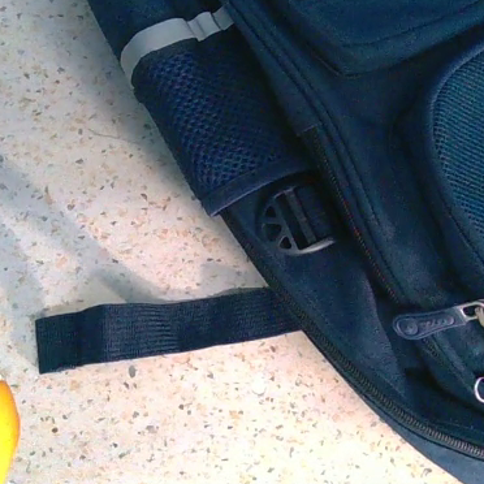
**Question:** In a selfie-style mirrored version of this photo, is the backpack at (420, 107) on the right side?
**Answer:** no

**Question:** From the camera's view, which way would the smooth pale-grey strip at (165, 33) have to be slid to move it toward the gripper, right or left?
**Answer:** right

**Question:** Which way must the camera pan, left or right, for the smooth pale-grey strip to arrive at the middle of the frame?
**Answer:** left

